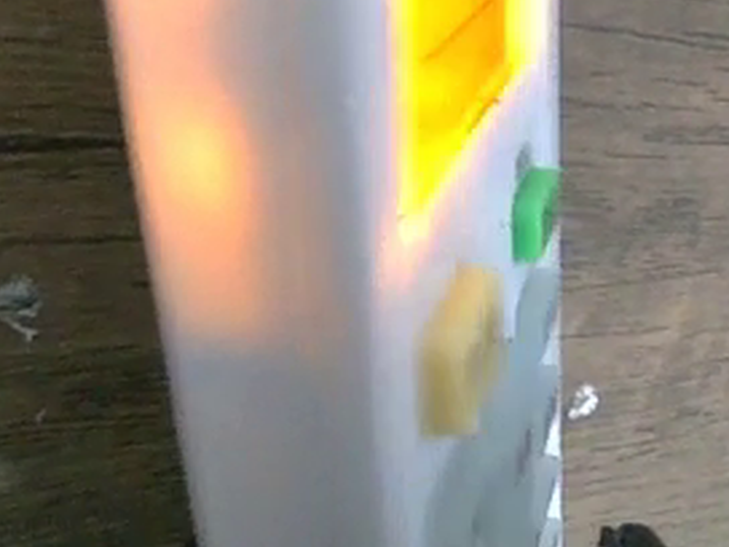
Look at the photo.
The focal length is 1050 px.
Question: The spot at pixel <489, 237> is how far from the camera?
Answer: Close to 7.8 centimeters.

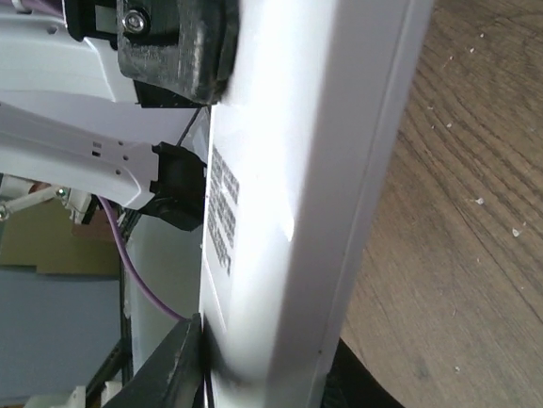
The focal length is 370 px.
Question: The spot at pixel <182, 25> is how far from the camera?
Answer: Close to 6.7 centimeters.

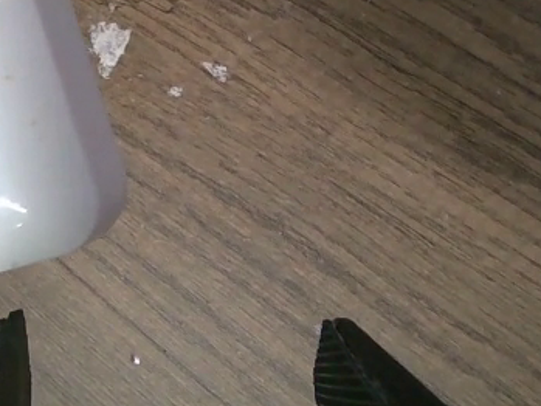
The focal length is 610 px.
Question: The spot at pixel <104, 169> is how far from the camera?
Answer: Close to 8.6 centimeters.

